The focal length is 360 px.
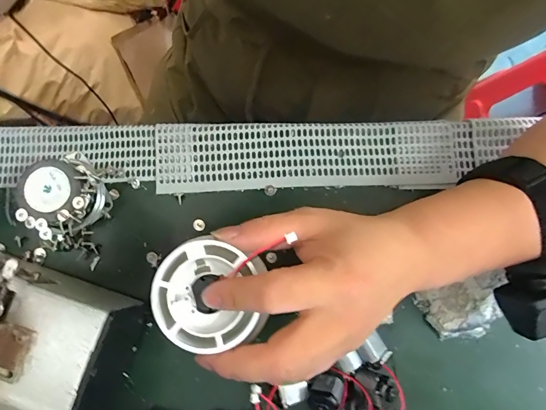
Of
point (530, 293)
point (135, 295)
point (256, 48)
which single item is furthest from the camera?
point (256, 48)

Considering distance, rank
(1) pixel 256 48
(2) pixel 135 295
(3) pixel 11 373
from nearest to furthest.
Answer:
(3) pixel 11 373 < (2) pixel 135 295 < (1) pixel 256 48

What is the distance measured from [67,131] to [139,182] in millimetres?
71

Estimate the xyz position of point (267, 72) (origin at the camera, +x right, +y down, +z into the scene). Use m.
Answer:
(-0.005, -0.120, 0.327)

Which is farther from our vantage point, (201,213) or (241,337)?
(201,213)

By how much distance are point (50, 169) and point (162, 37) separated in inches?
32.81

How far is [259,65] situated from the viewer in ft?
1.066

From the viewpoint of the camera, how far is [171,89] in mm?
409

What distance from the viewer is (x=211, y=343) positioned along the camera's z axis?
0.172m

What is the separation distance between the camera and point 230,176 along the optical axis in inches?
10.74

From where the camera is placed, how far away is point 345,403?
23.4cm

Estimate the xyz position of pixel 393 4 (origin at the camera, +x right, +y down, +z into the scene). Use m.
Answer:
(0.063, -0.105, 0.195)

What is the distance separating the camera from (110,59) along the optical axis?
2.668 ft

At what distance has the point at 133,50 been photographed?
0.866 metres

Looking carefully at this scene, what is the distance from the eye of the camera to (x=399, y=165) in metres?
0.285

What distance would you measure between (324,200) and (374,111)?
4.44 inches

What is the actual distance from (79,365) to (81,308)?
27 millimetres

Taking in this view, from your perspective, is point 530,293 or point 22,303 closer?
point 22,303

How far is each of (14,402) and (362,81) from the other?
1.061 ft

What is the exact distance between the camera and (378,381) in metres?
0.235

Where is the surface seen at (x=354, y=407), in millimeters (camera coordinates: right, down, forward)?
(50, 126, 229)

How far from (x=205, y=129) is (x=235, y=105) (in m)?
0.096

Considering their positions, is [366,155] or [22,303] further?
[366,155]
